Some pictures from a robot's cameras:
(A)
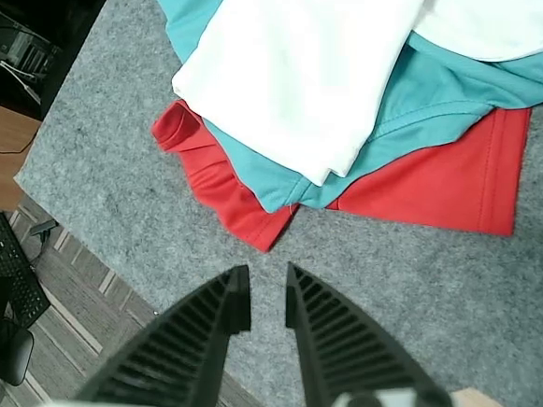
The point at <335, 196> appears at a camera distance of 27.7 cm.
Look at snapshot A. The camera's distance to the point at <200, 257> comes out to 33.1 cm.
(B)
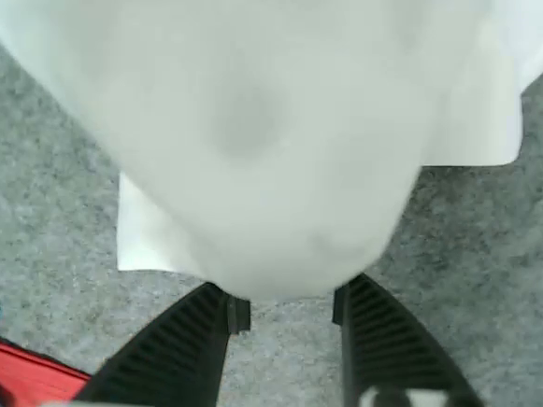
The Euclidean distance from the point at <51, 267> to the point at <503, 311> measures 20.0 cm.
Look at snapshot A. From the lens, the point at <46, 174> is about 41.1 cm away.
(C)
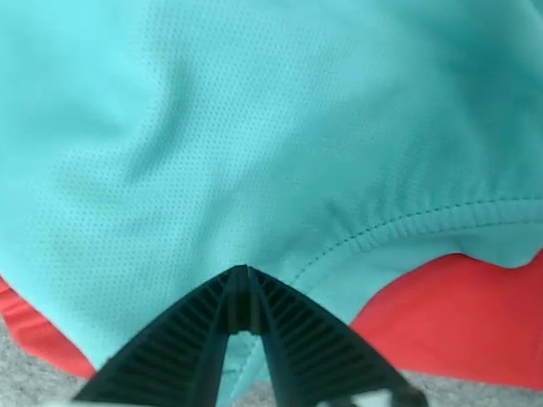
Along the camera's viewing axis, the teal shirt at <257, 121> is 12.4 cm out.
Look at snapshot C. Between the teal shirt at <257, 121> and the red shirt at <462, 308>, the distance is 10.2 cm.
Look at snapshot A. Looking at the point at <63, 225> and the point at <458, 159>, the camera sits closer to the point at <458, 159>.
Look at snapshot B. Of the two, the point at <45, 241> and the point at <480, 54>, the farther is the point at <45, 241>.
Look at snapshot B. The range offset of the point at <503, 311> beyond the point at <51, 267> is 3.1 cm.
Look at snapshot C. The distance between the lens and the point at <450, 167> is 13.1 cm.
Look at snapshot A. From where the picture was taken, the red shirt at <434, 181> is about 26.8 cm away.
